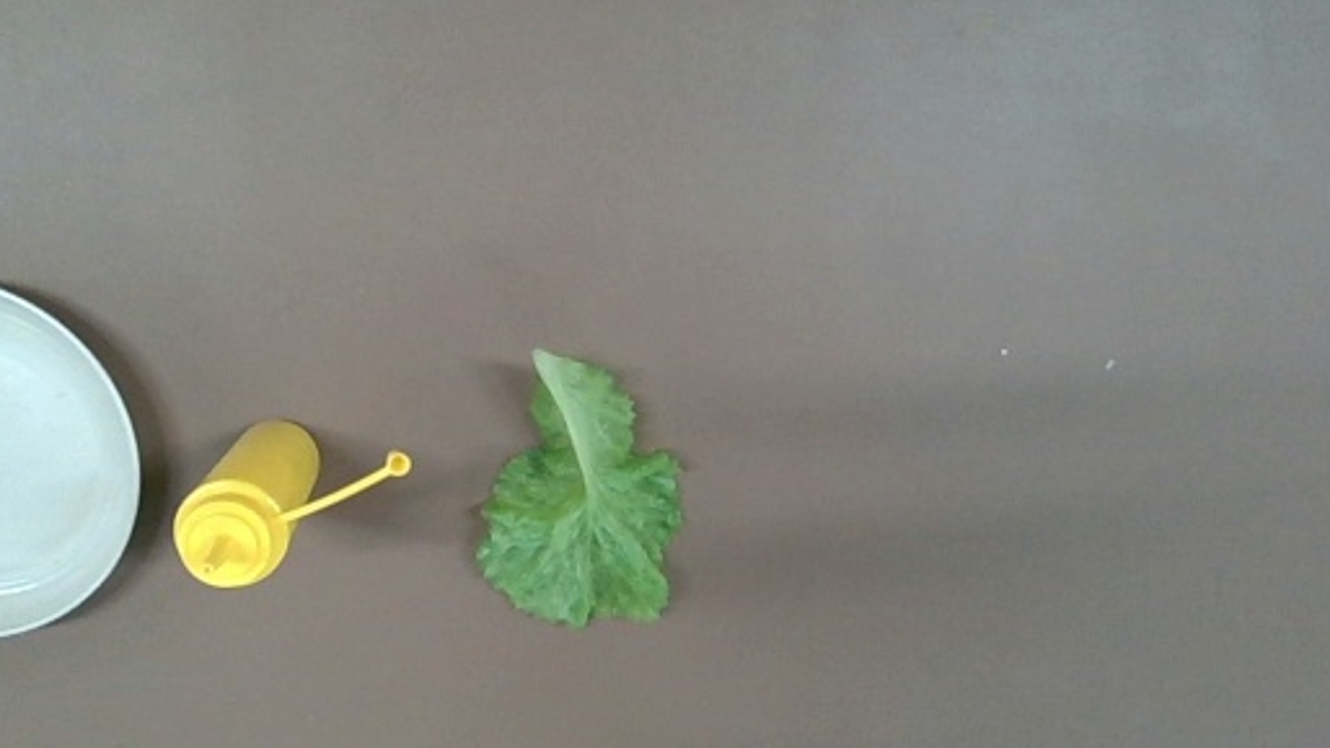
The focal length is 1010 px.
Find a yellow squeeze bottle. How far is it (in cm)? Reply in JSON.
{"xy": [234, 521], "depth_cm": 41.0}
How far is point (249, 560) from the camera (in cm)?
41.3
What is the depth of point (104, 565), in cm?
54.1
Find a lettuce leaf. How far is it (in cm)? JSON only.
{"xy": [580, 508], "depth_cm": 55.1}
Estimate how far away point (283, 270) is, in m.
0.534
